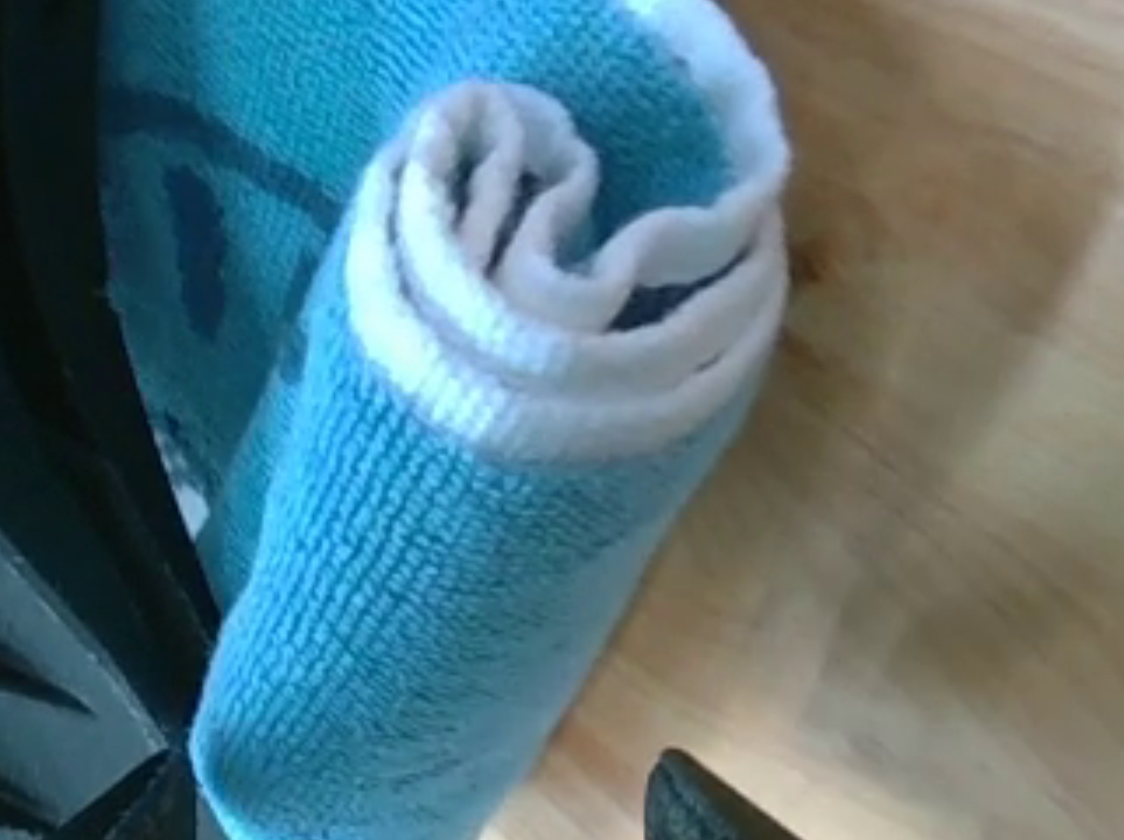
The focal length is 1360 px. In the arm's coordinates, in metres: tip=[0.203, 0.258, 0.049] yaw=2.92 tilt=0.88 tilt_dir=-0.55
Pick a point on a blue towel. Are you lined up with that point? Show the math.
Blue towel: pixel (442, 145)
Spot straight below the gripper: (423, 795)
Offset right in the picture ≈ 0.006 m
Offset up in the picture ≈ 0.071 m
Picture right, in the arm's axes = (cos(yaw), sin(yaw)) = (cos(2.92), sin(2.92)) = (-0.976, 0.220)
Picture up, in the arm's axes = (-sin(yaw), cos(yaw)) = (-0.220, -0.976)
Move = offset right * picture right + offset up * picture up = 0.006 * (-0.976, 0.220) + 0.071 * (-0.220, -0.976) = (-0.021, -0.068) m
New position = tip + move = (0.203, 0.258) + (-0.021, -0.068) = (0.182, 0.190) m
Length of the move = sqrt((-0.021)^2 + (-0.068)^2) = 0.071 m
Lined up (within 0.02 m)? 0.071 >= 0.02, so no
